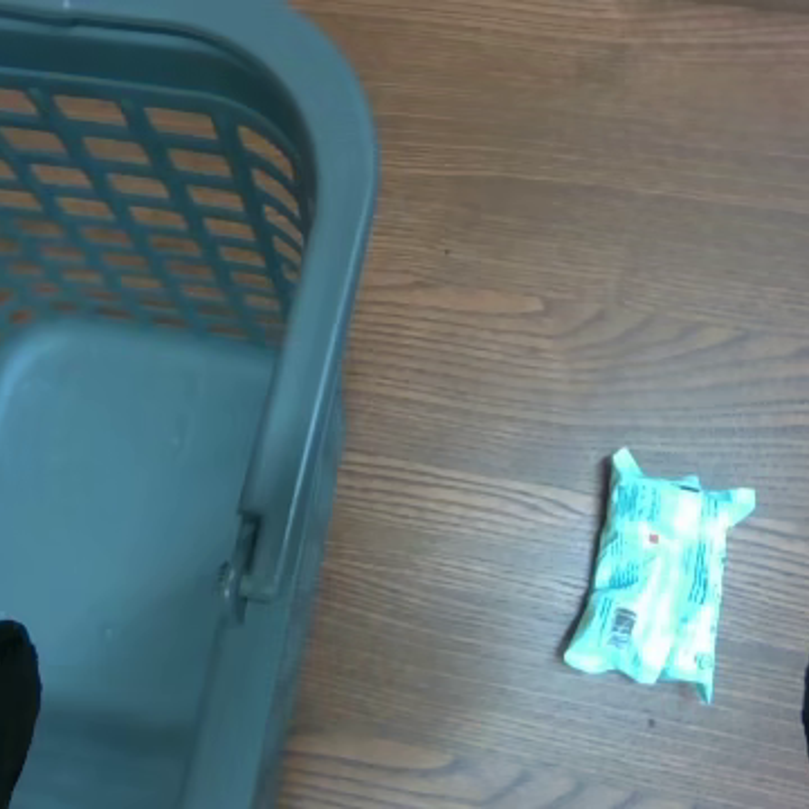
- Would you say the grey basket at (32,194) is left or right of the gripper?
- left
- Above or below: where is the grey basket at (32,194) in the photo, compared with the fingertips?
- above
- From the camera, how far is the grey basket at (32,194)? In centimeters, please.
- 31.6cm
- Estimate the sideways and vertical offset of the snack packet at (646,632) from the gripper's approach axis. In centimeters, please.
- right: 12.8cm, then down: 21.5cm
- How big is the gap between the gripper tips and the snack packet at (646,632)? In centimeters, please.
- 34.3cm
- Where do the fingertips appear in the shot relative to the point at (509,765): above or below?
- above
